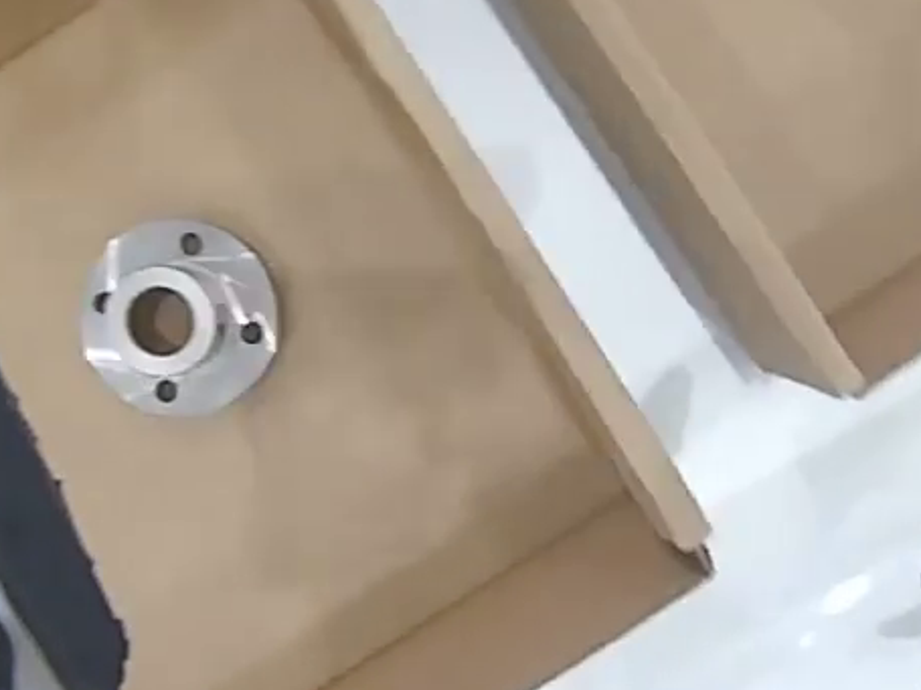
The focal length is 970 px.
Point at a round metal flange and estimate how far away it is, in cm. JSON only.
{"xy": [177, 312], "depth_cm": 27.2}
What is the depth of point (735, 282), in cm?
23.2
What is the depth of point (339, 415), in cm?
28.1
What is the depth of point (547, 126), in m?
0.276
